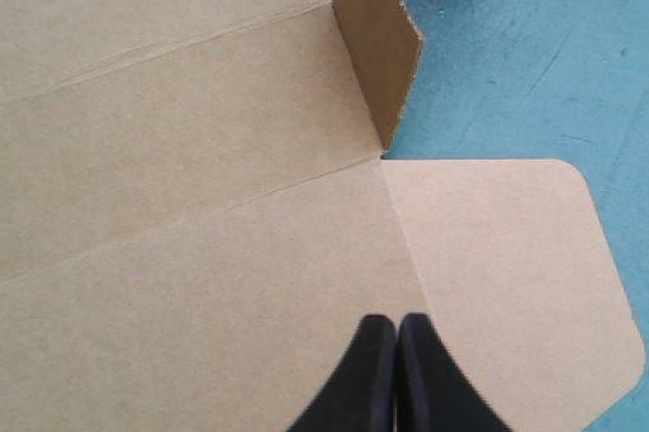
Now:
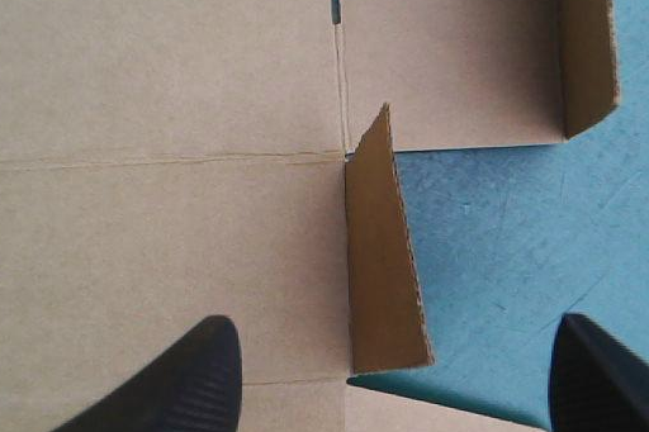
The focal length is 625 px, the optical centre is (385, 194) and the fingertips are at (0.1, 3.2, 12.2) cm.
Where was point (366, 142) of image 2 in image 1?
out of view
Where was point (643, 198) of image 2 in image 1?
out of view
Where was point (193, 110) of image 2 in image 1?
out of view
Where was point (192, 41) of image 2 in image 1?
out of view
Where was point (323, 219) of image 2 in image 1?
[327, 49]
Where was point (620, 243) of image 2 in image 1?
[575, 4]
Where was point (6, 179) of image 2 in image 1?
[73, 90]
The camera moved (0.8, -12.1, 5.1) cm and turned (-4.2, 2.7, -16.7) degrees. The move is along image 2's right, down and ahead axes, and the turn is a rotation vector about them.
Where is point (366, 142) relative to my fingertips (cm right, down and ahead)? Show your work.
In image 1: out of view, so can't triangulate
Depth ≈ 23.9 cm
Right of the camera = (x - centre x) × depth / focal length = (366 - 385) × 23.9 / 625 = -0.7 cm
Down from the camera = (y - centre y) × depth / focal length = (142 - 194) × 23.9 / 625 = -2.0 cm
From the fingertips = (right, down, depth) - fingertips = (-0.7, -2.0, 23.9) - (0.1, 3.2, 12.2) = (-0.8, -5.2, 11.7) cm
Would the fingertips close on that exact spot? no
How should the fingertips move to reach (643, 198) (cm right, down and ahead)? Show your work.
In image 1: out of view, so can't triangulate
Depth ≈ 29.7 cm
Right of the camera ≈ 12.1 cm
Down from the camera ≈ 0.2 cm
From the fingertips = (right, down, depth) - fingertips = (12.1, 0.2, 29.7) - (0.1, 3.2, 12.2) = (12.0, -3.0, 17.5) cm
Would the fingertips close on that exact spot? no
